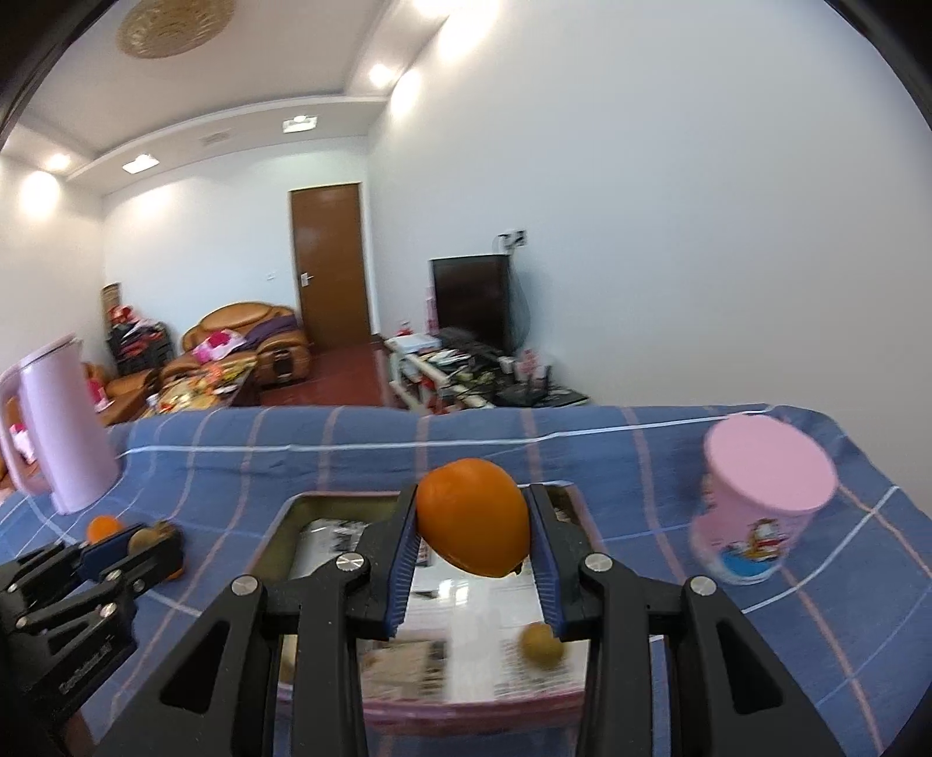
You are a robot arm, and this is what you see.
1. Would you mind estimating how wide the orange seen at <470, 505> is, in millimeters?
34 millimeters
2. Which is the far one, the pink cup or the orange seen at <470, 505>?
the pink cup
